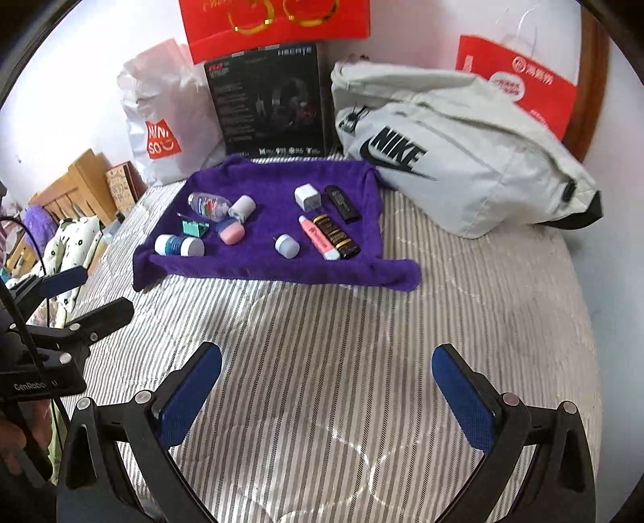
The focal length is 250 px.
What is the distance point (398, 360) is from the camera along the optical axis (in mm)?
227

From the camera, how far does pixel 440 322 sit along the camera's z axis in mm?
244

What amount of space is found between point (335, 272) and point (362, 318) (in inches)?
2.23

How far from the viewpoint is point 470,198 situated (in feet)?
0.816

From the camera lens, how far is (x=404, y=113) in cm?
28.6

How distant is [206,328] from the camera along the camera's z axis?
259 mm

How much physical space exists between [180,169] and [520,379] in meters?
0.659

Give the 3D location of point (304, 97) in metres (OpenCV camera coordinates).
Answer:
(-0.039, -0.300, 0.343)

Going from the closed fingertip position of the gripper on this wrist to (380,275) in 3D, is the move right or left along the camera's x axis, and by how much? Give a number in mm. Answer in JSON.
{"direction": "right", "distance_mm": 55}

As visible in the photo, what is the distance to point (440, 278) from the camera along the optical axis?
0.276 meters

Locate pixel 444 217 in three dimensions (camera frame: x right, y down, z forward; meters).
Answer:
(0.159, -0.075, 0.302)

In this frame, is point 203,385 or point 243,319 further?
point 243,319

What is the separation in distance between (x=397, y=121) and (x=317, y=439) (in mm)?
395

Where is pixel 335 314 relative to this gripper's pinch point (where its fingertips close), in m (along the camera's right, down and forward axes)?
(0.008, 0.007, 0.132)

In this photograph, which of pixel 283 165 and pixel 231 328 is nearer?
pixel 231 328

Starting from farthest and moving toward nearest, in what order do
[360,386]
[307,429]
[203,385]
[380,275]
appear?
[380,275]
[360,386]
[307,429]
[203,385]

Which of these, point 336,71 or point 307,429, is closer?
point 307,429

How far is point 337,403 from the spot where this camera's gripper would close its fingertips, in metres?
0.114

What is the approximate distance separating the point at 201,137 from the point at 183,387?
0.489 metres

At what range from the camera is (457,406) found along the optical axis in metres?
0.078

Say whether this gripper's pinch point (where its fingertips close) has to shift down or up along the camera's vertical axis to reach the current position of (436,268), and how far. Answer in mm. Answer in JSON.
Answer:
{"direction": "up", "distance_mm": 42}

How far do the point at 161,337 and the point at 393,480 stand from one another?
304 millimetres

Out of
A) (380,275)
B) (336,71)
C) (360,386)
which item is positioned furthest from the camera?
(336,71)

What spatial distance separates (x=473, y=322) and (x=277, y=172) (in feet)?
1.202

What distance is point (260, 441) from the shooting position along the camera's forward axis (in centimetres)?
18.6

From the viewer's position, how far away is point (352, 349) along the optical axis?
0.237m

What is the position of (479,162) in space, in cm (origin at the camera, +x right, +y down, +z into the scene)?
(17.1, -12.5, 22.0)
